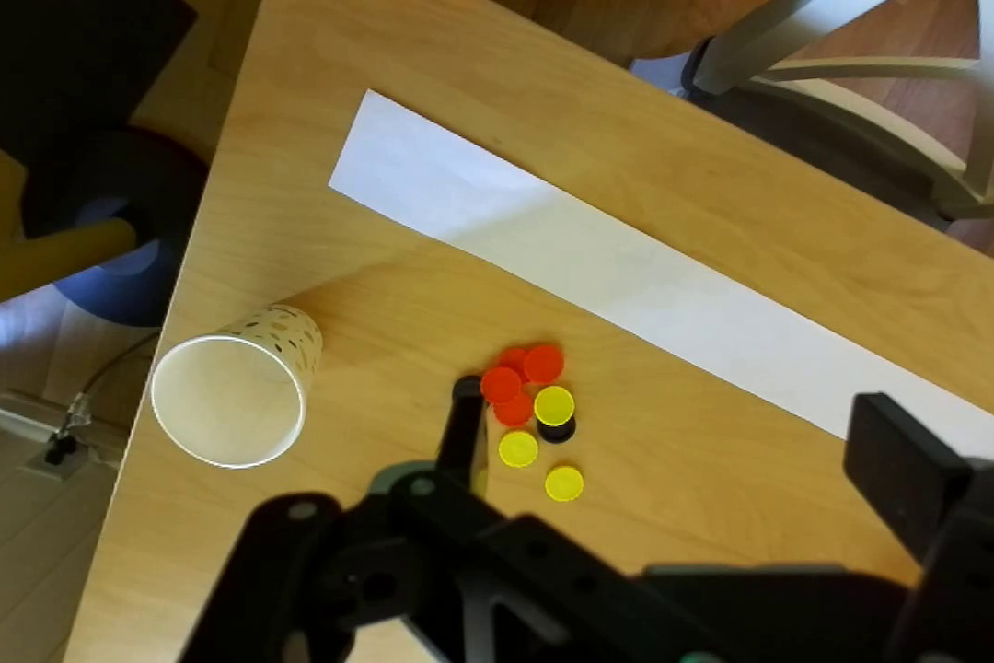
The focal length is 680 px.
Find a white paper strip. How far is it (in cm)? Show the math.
Location: (594, 267)
Edges: (664, 349), (707, 266)
Size in pixels = √((707 − 664)² + (349 − 266)²) = 93 px
Real size ≈ 7.2 cm
Depth = focal length × real size ÷ size in pixels = 680 × 7.2 ÷ 93 = 52.6 cm
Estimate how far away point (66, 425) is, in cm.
124.5
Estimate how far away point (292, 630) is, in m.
0.08
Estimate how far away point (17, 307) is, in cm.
125.6
